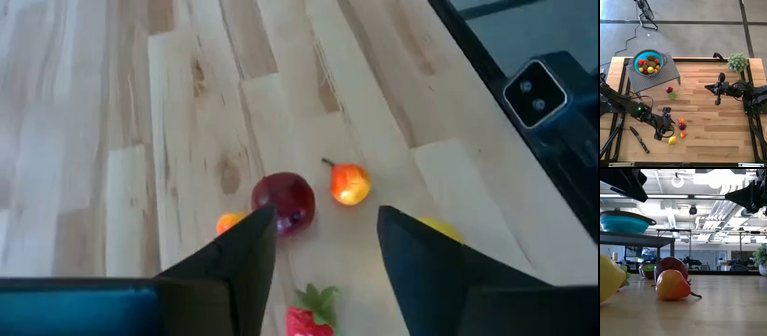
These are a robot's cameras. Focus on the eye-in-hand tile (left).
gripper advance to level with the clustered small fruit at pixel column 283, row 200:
9.0 cm
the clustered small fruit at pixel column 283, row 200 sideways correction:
left 2.2 cm
